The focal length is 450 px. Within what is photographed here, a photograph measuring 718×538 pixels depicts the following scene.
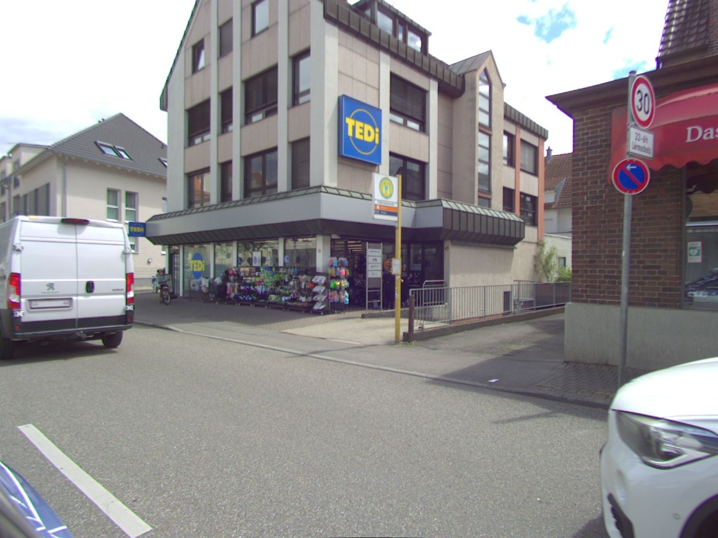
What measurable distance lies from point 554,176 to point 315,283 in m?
35.2

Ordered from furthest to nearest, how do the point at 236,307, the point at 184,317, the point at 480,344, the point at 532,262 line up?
the point at 532,262 > the point at 236,307 > the point at 184,317 > the point at 480,344

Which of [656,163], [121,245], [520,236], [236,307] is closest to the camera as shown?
[656,163]

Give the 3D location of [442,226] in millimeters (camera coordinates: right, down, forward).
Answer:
(3017, -1488, 15909)

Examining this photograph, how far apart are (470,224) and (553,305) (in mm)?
4220

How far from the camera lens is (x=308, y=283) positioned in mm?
14923

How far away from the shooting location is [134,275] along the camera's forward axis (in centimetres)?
848

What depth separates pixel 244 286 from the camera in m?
17.5

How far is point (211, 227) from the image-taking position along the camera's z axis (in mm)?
18117

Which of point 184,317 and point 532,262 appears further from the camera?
point 532,262

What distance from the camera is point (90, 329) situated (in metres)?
7.94

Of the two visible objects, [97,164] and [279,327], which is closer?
[279,327]

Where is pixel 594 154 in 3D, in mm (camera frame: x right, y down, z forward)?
(3620, -1716, 6731)

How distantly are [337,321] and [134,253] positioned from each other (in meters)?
6.32

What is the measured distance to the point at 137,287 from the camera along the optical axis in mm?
8514

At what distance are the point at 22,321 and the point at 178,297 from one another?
51.5 feet

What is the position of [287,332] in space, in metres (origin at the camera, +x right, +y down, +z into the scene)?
(-1.81, 1.59, 11.54)

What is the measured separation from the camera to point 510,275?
20.6 meters

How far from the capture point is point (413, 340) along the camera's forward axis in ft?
31.1

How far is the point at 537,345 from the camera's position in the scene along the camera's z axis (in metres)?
9.05

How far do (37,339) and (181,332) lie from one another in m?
4.96

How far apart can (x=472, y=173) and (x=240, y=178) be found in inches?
409

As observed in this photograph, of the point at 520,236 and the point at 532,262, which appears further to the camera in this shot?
the point at 532,262
